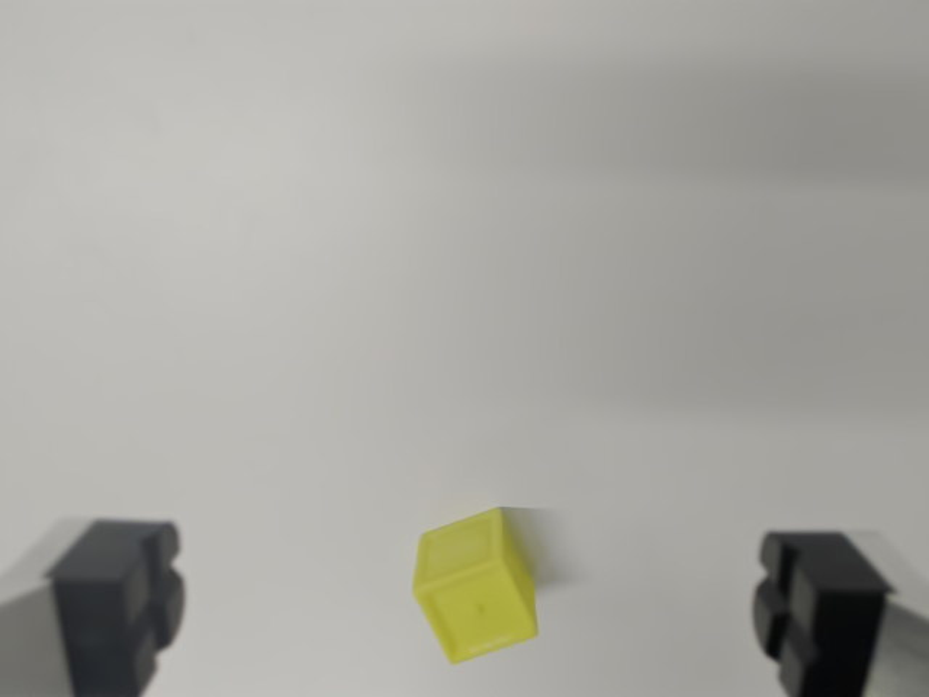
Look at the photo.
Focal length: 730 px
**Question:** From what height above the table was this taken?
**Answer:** 39.9 centimeters

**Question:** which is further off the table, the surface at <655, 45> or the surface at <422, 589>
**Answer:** the surface at <422, 589>

